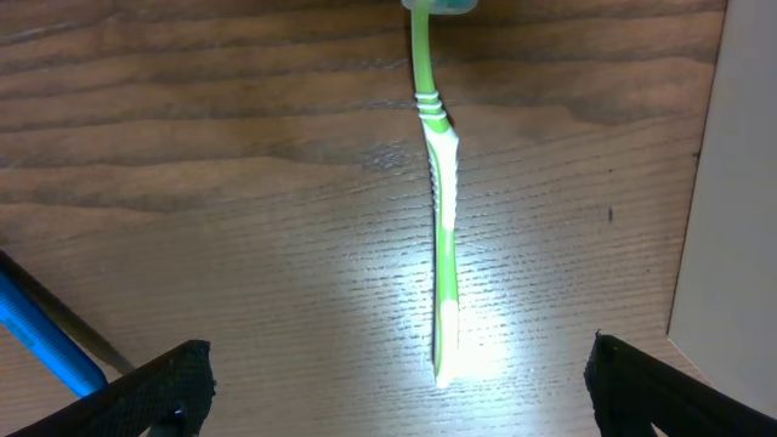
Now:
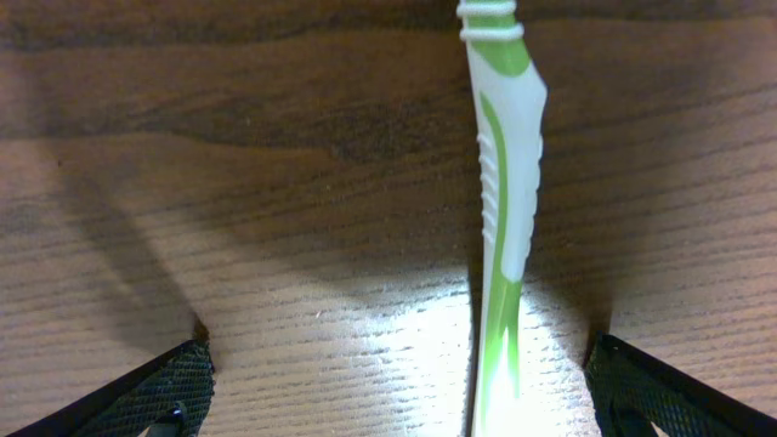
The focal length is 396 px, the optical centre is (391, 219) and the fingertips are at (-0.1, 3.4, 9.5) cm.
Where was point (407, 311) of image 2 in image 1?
[396, 254]
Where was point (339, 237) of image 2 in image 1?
[360, 210]
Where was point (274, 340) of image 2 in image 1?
[322, 271]
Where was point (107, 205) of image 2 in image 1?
[240, 194]
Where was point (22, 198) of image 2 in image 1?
[199, 190]
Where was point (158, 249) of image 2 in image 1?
[262, 217]
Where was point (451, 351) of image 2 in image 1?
[422, 277]
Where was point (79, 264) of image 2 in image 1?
[221, 225]
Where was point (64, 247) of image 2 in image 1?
[216, 216]
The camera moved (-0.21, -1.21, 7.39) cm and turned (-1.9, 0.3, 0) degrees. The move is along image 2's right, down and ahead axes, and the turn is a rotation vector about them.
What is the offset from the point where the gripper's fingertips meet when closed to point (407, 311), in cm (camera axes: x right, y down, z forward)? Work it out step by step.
Match in image 1: (396, 254)
Lens distortion: small
Without the rotation = (396, 254) rotated by (1.9, -0.3, 0) degrees = (394, 241)
Shift in y = 241 − 311 = -70 px
Pixels from centre = 241 − 219 = 22 px
Depth = (focal length × move down − pixels from centre × move ahead) ÷ shift = (396 × (-1.21) − 22 × 7.39) ÷ (-70) = (-479.16 − 162.58) ÷ (-70) = -641.74 ÷ (-70) = 9.2 cm
Right of the camera = (x − centre x) × depth ÷ focal length = (407 − 391) × 9.2 ÷ 396 = 0.4 cm
Down from the camera = (y − centre y) × depth ÷ focal length = (311 − 219) × 9.2 ÷ 396 = 2.1 cm
From the fingertips = (right, down, depth) − fingertips = (0.4, 2.1, 9.2) − (-0.1, 3.4, 9.5) = (0.5, -1.3, -0.3) cm
Would closing now pinch that exact spot? maybe
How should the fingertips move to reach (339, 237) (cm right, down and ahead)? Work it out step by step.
Match in image 1: (360, 210)
Lens distortion: small
Without the rotation = (360, 210) rotated by (1.9, -0.3, 0) degrees = (358, 197)
Shift in y = 197 − 237 = -40 px
Pixels from centre = 197 − 219 = -22 px
Depth = (focal length × move down − pixels from centre × move ahead) ÷ shift = (396 × (-1.21) − (-22) × 7.39) ÷ (-40) = (-479.16 − (-162.58)) ÷ (-40) = -316.58 ÷ (-40) = 7.9 cm
Right of the camera = (x − centre x) × depth ÷ focal length = (339 − 391) × 7.9 ÷ 396 = -1.0 cm
Down from the camera = (y − centre y) × depth ÷ focal length = (237 − 219) × 7.9 ÷ 396 = 0.4 cm
From the fingertips = (right, down, depth) − fingertips = (-1.0, 0.4, 7.9) − (-0.1, 3.4, 9.5) = (-0.9, -3.0, -1.6) cm
Would closing now pinch that exact spot? no
